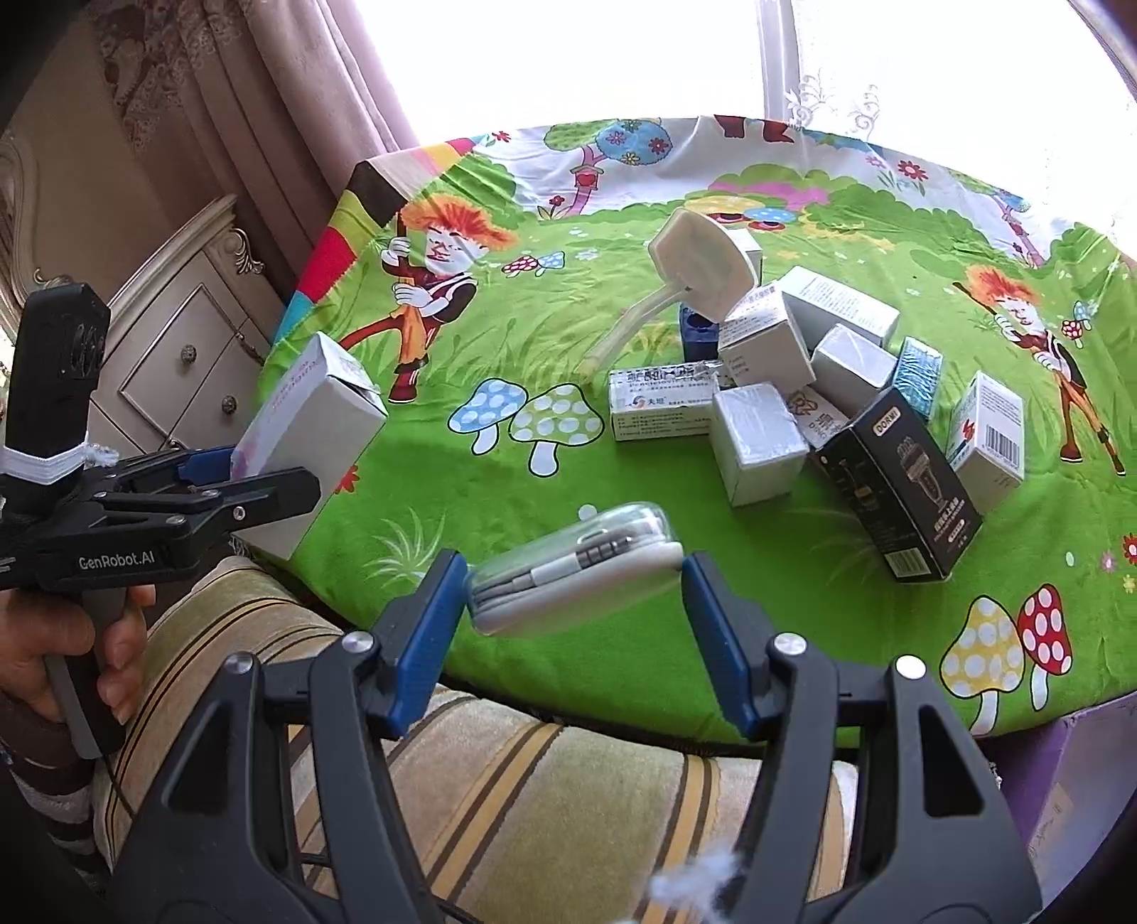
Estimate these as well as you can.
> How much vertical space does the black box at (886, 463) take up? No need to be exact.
Around 6 cm.
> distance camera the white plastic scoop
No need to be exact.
Around 23 cm.
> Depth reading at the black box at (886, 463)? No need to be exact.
Around 15 cm.
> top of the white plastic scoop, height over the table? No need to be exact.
Around 8 cm.
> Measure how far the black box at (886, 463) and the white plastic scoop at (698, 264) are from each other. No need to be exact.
Around 15 cm.
